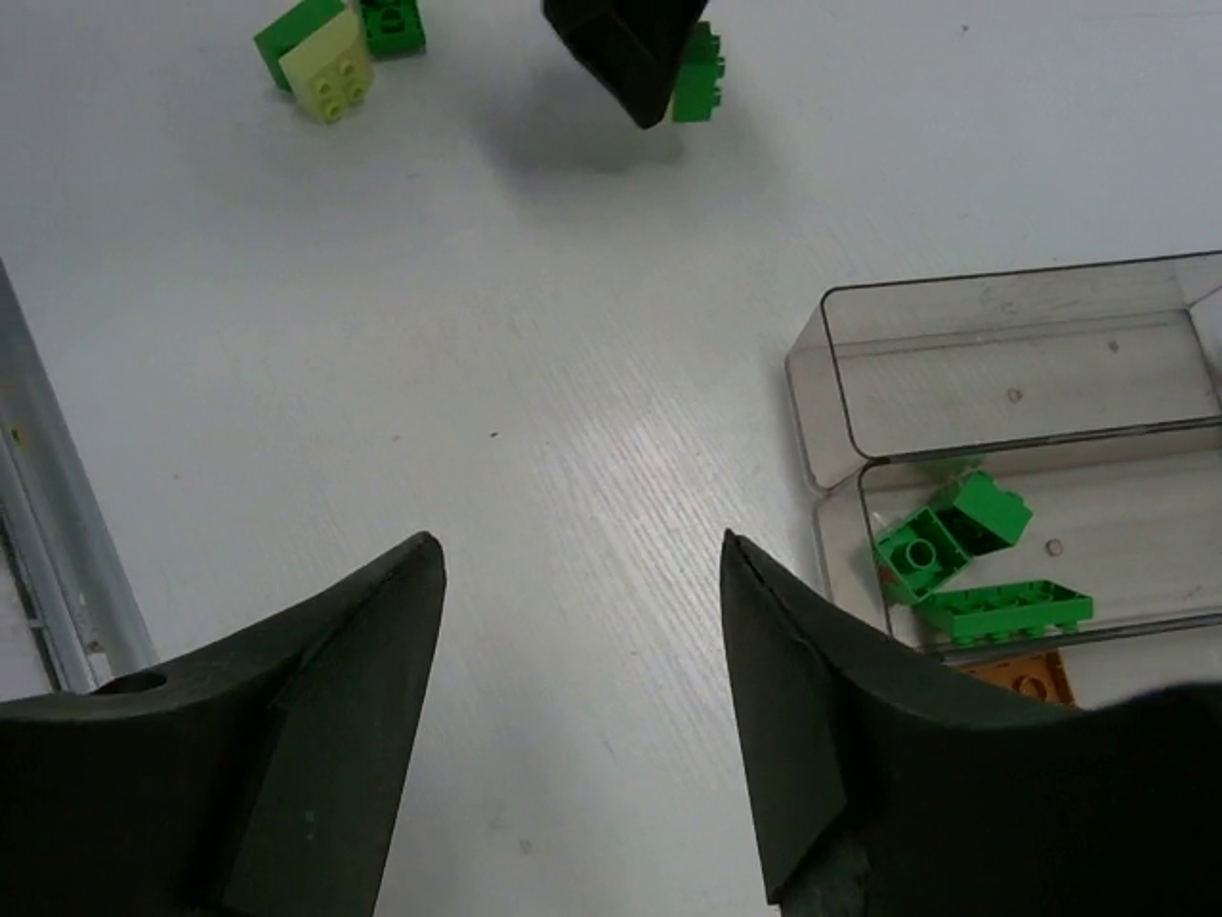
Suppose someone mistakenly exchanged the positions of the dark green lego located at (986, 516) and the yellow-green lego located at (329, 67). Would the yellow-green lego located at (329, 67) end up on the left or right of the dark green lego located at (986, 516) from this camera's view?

Right

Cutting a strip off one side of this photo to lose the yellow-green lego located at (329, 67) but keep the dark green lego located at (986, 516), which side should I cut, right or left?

Left

